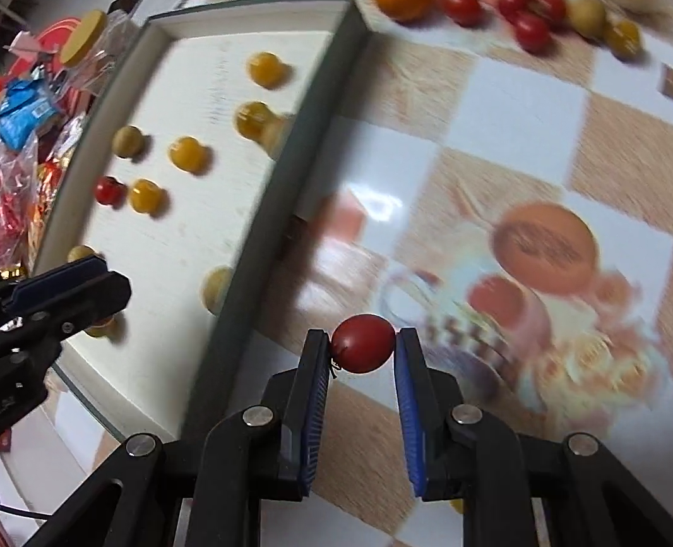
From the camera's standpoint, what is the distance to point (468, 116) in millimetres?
181

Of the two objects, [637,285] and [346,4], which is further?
[346,4]

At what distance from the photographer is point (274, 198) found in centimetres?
18.6

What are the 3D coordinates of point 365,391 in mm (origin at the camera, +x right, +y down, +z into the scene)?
(13, 57, 179)

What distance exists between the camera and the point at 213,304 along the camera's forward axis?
0.632 ft

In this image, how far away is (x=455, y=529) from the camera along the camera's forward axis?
151 millimetres

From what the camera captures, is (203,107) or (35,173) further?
(35,173)

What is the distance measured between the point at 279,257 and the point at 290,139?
0.063 metres

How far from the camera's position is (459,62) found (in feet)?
0.616

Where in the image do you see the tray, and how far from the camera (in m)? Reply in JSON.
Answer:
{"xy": [306, 167], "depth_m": 0.204}

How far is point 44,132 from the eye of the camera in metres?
0.538

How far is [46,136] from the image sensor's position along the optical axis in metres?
0.548

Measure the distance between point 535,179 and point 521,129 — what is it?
0.093 feet

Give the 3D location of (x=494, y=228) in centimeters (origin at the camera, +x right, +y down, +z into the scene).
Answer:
(7.3, -2.0, 16.9)

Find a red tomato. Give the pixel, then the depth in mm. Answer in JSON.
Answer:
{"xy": [364, 342], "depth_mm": 115}

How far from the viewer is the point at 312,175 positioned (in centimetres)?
20.9

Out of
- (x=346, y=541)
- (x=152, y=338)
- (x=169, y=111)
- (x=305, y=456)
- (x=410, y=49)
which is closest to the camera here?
(x=305, y=456)

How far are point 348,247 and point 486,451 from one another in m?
0.140

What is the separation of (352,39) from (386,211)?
107 mm
